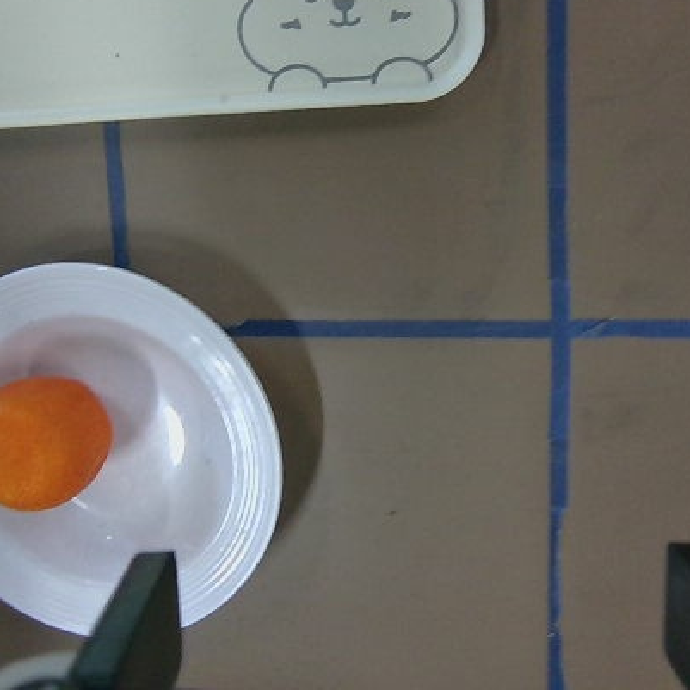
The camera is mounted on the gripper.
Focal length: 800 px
The left/right displacement of the orange seen at column 38, row 436 relative to the tool tip is 18.1 cm to the left.
The approach depth from the fingertips to the orange seen at column 38, row 436 is about 25.5 cm.
